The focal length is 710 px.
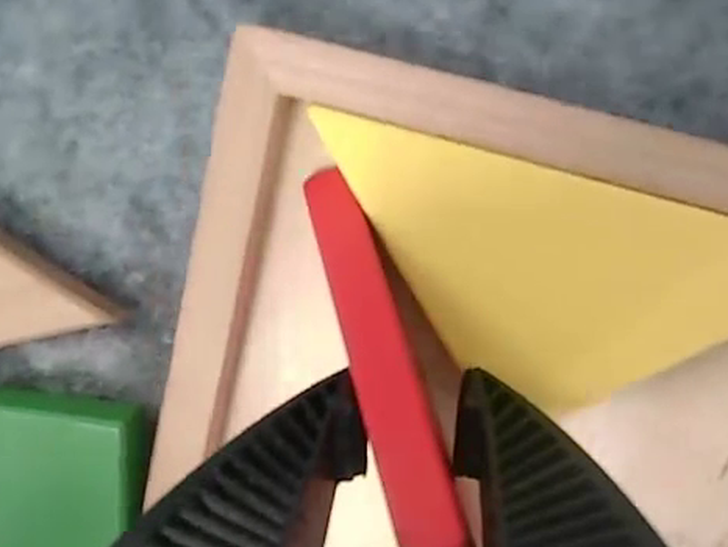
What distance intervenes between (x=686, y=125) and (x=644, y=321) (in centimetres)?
3.5

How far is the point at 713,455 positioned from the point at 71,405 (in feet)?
0.41

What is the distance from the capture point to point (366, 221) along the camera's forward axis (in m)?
0.13

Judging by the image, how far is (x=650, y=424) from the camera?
135mm

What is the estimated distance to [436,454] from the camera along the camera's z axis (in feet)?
0.34

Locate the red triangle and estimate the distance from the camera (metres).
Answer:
[381, 330], 0.116 metres

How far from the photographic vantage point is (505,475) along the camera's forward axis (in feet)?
0.32

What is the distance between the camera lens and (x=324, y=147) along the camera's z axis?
134 mm

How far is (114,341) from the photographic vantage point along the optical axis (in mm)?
150

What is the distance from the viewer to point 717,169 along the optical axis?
116mm

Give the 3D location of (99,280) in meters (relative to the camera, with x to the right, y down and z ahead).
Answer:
(-0.053, 0.001, 0.147)

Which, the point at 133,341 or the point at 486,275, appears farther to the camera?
the point at 133,341

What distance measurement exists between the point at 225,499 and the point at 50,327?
2.40 inches

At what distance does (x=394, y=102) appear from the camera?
0.406 ft

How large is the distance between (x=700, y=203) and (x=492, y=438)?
54mm

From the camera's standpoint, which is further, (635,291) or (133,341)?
(133,341)

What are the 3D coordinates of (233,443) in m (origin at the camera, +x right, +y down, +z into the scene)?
(-0.019, 0.025, 0.105)

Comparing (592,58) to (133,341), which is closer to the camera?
(592,58)

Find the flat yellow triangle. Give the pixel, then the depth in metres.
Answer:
[583,274], 0.122 metres
